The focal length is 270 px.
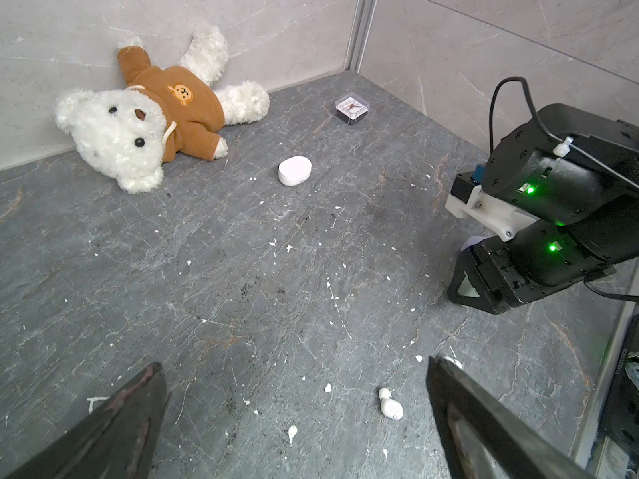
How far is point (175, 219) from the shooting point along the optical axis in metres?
0.370

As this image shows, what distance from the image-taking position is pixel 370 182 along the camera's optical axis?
489 millimetres

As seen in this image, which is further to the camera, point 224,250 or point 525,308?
point 525,308

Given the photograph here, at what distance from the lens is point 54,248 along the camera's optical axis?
0.315m

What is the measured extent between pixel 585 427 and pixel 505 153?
11.82 inches

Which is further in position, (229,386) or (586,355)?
(586,355)

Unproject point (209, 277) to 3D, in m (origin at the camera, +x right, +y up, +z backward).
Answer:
(-0.141, -0.045, -0.333)

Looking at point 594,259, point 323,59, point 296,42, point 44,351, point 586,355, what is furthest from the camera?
point 323,59

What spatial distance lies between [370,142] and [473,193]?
28.4 centimetres

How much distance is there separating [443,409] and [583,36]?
669 millimetres

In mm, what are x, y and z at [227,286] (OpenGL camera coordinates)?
(-117, -54, -331)

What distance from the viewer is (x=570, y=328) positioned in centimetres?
38.6

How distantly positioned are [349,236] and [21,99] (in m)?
0.524

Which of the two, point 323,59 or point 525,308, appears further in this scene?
point 323,59

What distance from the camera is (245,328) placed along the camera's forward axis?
307mm

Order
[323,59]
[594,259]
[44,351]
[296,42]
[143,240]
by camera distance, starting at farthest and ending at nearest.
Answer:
[323,59] → [296,42] → [143,240] → [44,351] → [594,259]

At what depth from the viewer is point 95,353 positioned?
0.871ft

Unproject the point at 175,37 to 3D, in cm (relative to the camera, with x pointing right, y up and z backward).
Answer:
(-25.4, 33.3, -43.8)

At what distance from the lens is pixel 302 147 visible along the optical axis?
51.2 centimetres

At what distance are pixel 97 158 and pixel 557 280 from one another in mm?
539

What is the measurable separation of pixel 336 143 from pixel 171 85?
1.004ft

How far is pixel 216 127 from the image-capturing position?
0.455m

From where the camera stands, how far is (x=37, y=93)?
36.3cm
